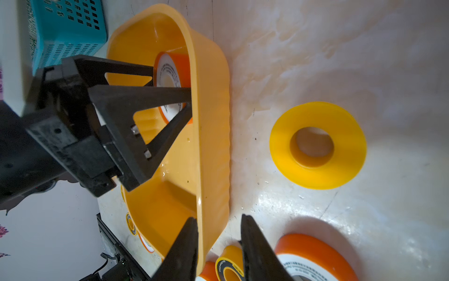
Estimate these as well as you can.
Q: Give the lateral move that would center the gripper on the plain yellow spool near [316, 146]. Measure in centimeters. Just the number. Positive means left.
A: -7.8
Q: How far does the arm still need to advance before the fingertips are even with the plain yellow spool near [316, 146] in centimeters? Just the number.
A: 5.0
Q: From the end effector's own viewpoint, up or down to point at the plain yellow spool near [316, 146]?
A: up
